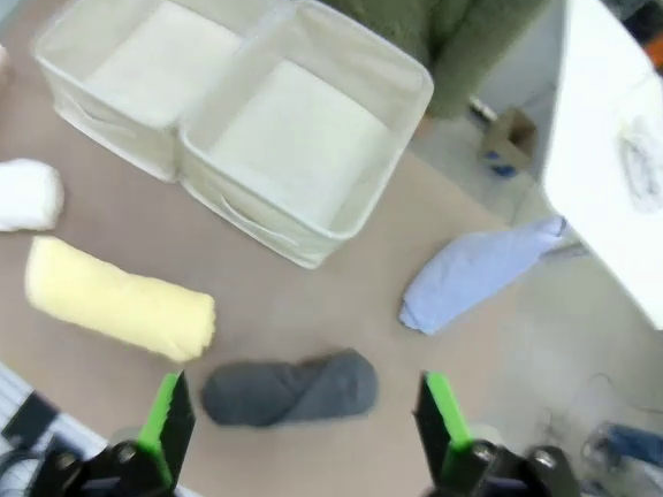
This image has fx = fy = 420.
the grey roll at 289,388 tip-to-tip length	209 mm
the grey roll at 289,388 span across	71 mm
